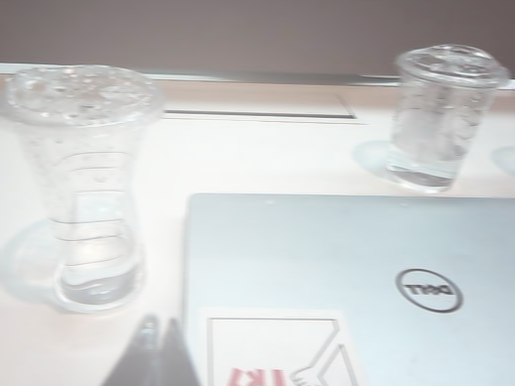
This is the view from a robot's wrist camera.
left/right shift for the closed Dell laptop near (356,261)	4.6 inches right
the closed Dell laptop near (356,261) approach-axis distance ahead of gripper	7.4 inches
